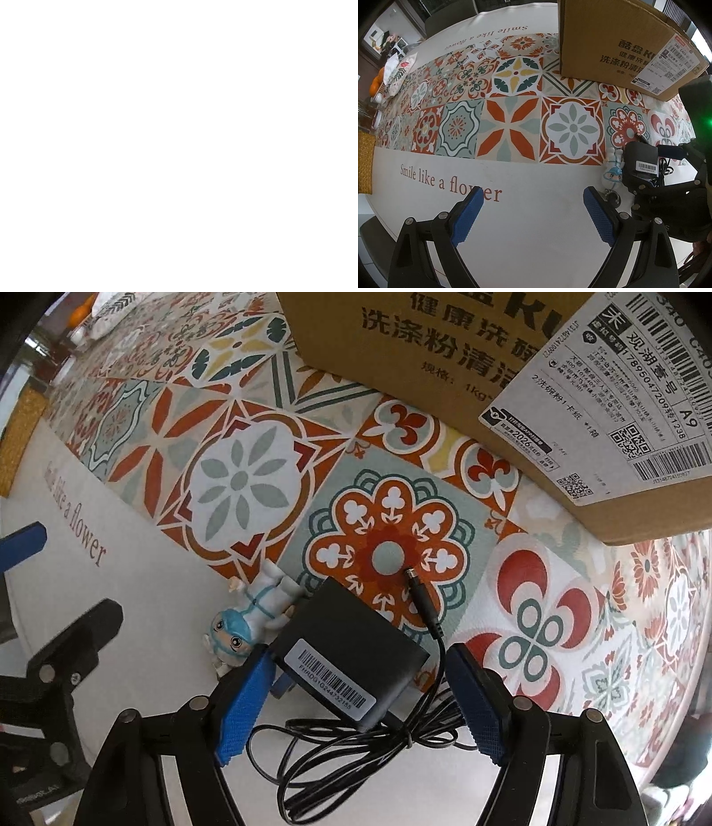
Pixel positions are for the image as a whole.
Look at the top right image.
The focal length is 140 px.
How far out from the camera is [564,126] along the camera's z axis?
0.178 metres

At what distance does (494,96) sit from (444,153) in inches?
4.89

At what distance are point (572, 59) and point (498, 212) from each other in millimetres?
229

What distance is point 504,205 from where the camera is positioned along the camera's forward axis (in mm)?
167

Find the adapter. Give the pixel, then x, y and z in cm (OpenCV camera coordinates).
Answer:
(642, 157), at (13.5, 0.8, 12.9)

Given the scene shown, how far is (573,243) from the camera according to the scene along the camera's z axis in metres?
0.146

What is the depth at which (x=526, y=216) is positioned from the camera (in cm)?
16.1

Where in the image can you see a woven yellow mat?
(365, 161)

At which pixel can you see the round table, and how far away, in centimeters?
(512, 232), 15.8 centimeters

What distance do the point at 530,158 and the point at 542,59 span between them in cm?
17.9

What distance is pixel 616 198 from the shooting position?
144 millimetres

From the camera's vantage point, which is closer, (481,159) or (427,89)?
(481,159)

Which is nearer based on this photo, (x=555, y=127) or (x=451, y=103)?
(x=555, y=127)

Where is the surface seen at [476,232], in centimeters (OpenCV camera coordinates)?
(-8.4, 12.2, 16.3)

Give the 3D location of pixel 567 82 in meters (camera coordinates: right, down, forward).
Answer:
(0.053, -0.107, 0.191)

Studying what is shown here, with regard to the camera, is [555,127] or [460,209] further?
[555,127]

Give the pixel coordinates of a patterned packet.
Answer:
(398, 73)

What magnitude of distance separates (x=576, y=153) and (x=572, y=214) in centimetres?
7.9

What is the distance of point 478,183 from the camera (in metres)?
0.176

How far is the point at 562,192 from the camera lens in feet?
0.531

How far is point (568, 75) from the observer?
0.185 meters
